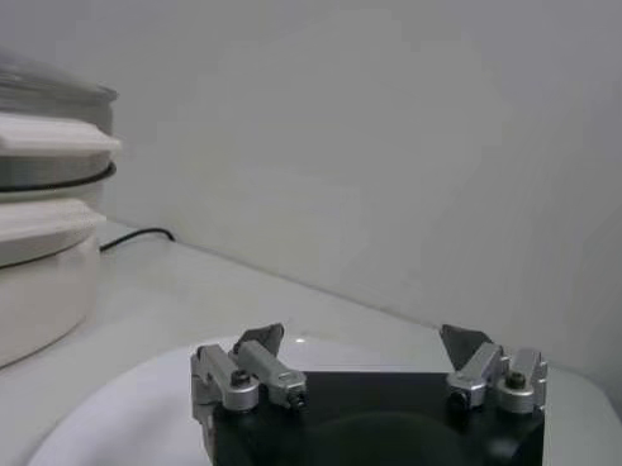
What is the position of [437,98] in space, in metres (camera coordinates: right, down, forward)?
(0.156, -0.166, 0.498)

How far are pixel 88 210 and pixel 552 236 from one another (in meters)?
0.49

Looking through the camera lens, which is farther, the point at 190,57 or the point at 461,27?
the point at 190,57

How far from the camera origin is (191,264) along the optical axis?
2.022ft

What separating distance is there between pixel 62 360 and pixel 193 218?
325mm

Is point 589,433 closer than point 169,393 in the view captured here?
No

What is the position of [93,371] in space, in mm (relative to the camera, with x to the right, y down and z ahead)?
(-181, 116, 359)

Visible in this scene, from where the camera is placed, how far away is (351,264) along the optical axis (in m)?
0.59

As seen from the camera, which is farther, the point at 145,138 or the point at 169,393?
the point at 145,138

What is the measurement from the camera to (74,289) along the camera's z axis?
1.269ft

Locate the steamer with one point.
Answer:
(10, 157)

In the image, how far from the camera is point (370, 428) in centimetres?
12.9

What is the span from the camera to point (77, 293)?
39.4 cm

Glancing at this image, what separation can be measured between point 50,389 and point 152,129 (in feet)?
1.41

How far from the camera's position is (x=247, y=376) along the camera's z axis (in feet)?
0.48

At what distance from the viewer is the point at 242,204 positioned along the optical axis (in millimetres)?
628

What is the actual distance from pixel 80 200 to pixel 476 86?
0.43 meters

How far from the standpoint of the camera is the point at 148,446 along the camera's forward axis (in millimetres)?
287
